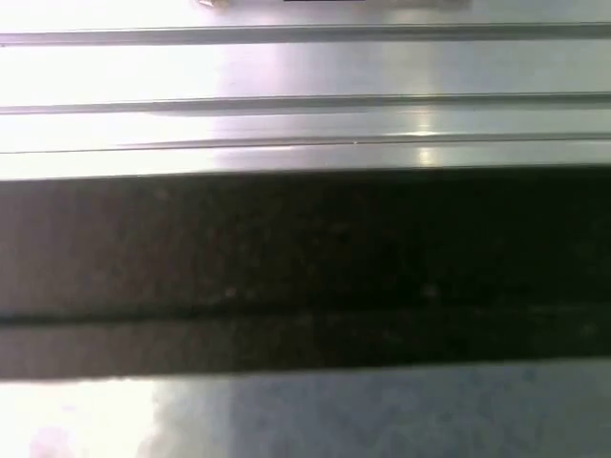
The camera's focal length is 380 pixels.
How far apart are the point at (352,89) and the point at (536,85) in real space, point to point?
approximately 10.2 centimeters

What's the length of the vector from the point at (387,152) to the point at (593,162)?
approximately 11.6 centimeters

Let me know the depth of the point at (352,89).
approximately 20.4 centimeters

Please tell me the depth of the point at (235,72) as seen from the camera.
approximately 20.2 centimeters

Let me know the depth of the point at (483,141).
approximately 20.8 centimeters

